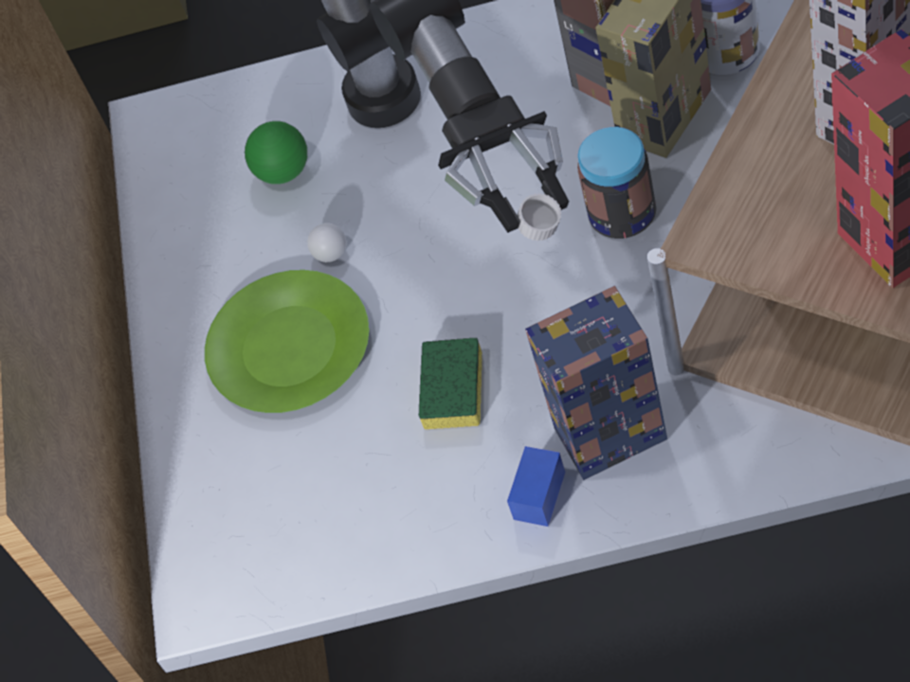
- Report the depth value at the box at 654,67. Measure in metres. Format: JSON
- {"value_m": 1.84}
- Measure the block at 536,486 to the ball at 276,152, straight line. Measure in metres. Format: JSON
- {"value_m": 0.48}
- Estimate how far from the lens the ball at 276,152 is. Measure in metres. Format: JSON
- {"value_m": 1.98}
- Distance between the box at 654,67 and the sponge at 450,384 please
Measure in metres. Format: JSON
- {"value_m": 0.36}
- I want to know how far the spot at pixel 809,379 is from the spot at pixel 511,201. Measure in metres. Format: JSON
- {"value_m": 0.38}
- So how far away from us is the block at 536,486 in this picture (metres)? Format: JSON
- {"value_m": 1.73}
